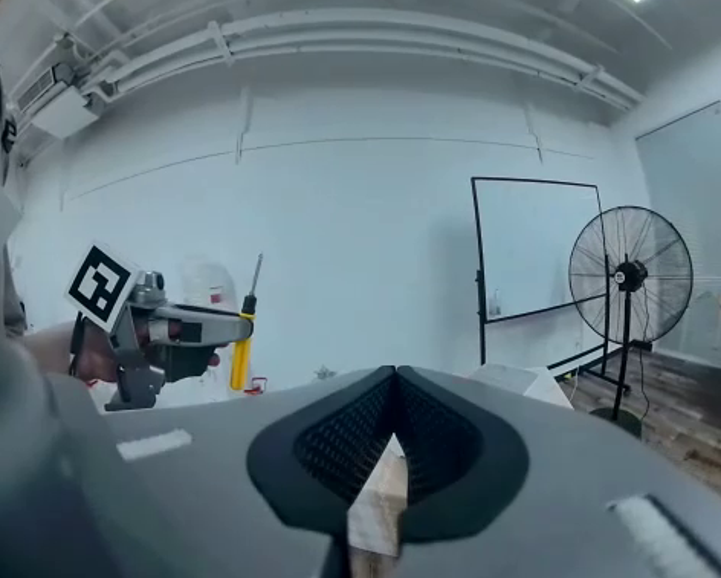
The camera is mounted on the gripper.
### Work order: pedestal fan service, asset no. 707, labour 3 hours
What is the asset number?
The asset number is 707.

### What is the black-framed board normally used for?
Writing and drawing with markers

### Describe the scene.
A gripper's dark, textured jaws fill the foreground of a white-walled room with pipes along the ceiling. On the left, another gripper with a black-and-white square marker holds a yellow screwdriver upright. On the right are a black-framed whiteboard and a large fan on a stand, above a wood-look floor.

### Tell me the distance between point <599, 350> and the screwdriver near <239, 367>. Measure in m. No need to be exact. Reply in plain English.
The Euclidean distance from point <599, 350> to the screwdriver near <239, 367> measures 2.7 metres.

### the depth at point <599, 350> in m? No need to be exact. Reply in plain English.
The depth of point <599, 350> is 1.5 metres.

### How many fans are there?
There is one fan.

